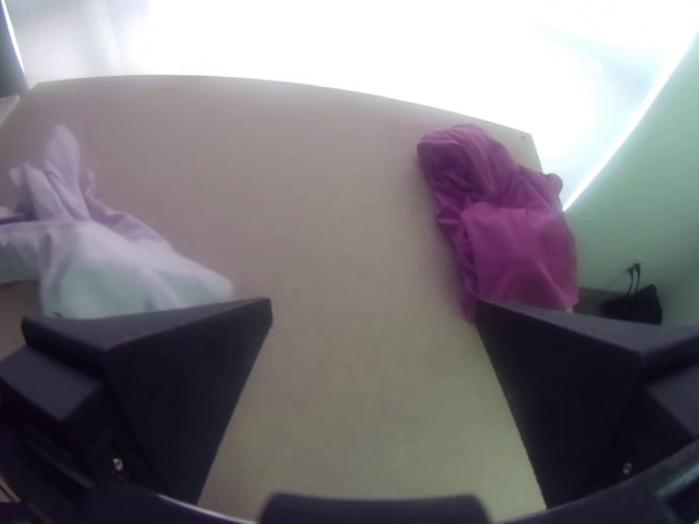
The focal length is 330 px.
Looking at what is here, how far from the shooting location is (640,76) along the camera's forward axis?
409 mm

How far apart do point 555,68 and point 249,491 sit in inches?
31.89

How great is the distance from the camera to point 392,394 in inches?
11.57

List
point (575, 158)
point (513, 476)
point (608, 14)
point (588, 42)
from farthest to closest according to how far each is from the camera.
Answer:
point (575, 158) > point (588, 42) > point (608, 14) > point (513, 476)

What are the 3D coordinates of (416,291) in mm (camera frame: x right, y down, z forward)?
(69, 32, 344)

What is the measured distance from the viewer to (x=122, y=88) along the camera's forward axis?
47.1 cm

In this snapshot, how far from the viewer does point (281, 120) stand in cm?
44.6

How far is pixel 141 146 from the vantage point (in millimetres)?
405

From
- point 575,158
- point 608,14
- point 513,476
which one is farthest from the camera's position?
point 575,158

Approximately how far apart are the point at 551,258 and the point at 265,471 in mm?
346

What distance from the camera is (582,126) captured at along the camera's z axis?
1.892 feet

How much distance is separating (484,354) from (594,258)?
40.49 inches

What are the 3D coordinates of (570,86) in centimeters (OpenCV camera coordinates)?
(45.6, -35.3, 50.7)

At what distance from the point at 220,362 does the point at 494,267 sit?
0.922ft

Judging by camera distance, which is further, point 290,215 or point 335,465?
point 290,215

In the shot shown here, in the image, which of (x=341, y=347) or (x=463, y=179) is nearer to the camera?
(x=341, y=347)

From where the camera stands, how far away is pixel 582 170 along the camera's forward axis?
2.268 feet

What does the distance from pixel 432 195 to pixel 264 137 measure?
241 millimetres

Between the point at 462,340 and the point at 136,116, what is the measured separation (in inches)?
22.79

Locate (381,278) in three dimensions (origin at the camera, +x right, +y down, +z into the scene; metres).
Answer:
(0.033, 0.017, 0.348)

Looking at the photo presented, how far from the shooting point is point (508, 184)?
14.61 inches

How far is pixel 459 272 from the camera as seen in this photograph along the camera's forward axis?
1.141ft

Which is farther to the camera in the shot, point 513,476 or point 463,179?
point 463,179
